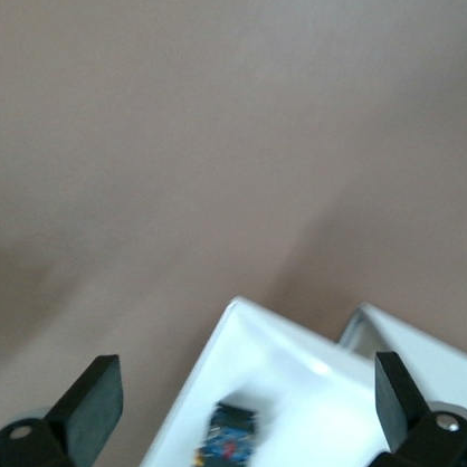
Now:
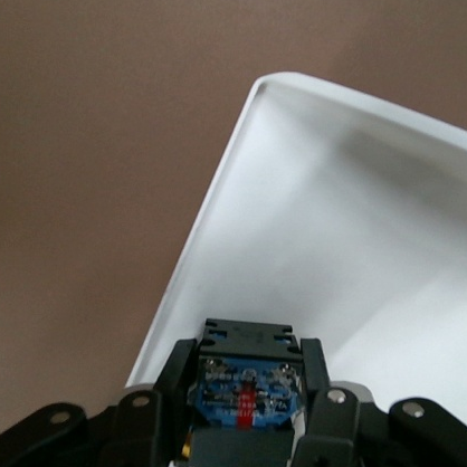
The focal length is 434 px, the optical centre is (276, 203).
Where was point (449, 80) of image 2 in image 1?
[382, 244]
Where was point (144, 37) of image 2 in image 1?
[184, 209]
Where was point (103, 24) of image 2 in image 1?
[160, 201]
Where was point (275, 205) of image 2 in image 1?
[236, 359]
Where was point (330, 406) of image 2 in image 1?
on the gripper
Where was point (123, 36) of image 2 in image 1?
[172, 208]
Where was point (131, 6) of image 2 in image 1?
[178, 191]
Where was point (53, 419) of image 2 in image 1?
on the gripper
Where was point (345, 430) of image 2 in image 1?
on the gripper
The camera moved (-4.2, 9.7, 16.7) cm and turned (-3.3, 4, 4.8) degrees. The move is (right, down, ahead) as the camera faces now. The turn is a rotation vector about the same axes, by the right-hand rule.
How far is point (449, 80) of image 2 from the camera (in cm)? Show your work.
Match in image 1: (382, 244)
Lens distortion: small
Corrected for the turn = (382, 244) rotated by (3.3, -4, -4.8) degrees = (352, 211)
Parallax in y = 211 - 80 = 131 px
Pixels from centre = 211 - 203 = 8 px
Depth = (focal length * move down - pixels from centre * move ahead) / parallax = (434 * 9.7 - 8 * 16.7) / 131 = (4209.8 - 133.6) / 131 = 4076.2 / 131 = 31.1 cm
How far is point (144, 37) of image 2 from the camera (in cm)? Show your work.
Match in image 1: (184, 209)
Lens distortion: small
Corrected for the turn = (184, 209) rotated by (3.3, -4, -4.8) degrees = (152, 193)
Parallax in y = 193 - 37 = 156 px
Pixels from centre = 193 - 203 = -10 px
Depth = (focal length * move down - pixels from centre * move ahead) / parallax = (434 * 9.7 - (-10) * 16.7) / 156 = (4209.8 - (-167)) / 156 = 4376.8 / 156 = 28.1 cm
